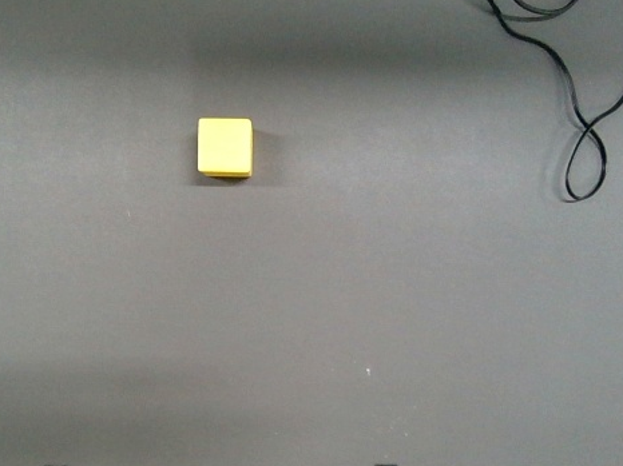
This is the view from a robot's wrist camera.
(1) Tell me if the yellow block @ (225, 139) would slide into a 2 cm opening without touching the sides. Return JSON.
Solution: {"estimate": false}
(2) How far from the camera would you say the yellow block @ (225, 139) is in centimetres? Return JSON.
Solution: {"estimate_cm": 48.9}
